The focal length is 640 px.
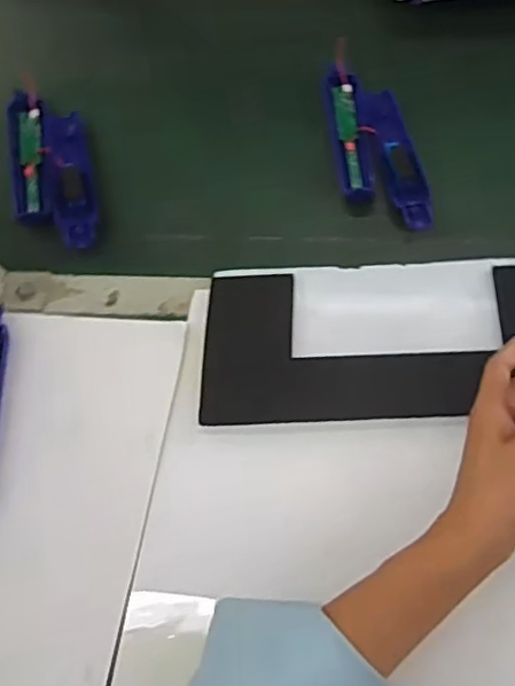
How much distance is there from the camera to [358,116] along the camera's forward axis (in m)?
0.64

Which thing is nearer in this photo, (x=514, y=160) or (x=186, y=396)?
(x=186, y=396)

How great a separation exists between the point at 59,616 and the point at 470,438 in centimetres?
32.2

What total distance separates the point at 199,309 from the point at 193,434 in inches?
4.32

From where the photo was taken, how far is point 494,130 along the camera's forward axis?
89.1 centimetres

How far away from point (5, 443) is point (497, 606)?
0.41m

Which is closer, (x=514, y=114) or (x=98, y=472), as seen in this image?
(x=98, y=472)

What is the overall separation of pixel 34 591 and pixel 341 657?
0.764 feet

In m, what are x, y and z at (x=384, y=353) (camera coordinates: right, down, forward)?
(0.111, 0.007, 0.543)

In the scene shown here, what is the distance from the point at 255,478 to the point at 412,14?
0.71 meters

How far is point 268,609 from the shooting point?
450 mm

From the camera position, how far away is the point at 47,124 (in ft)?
2.32

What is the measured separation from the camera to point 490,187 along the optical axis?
3.058 feet

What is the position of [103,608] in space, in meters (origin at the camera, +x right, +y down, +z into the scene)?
(-0.103, 0.183, 0.516)

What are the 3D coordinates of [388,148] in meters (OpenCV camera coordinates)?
(0.132, -0.197, 0.612)

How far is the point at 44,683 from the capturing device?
510 mm

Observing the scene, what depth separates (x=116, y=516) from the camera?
0.54m

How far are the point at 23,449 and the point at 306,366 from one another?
9.31 inches

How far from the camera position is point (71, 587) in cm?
52.7

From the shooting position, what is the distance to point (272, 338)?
56.9 centimetres
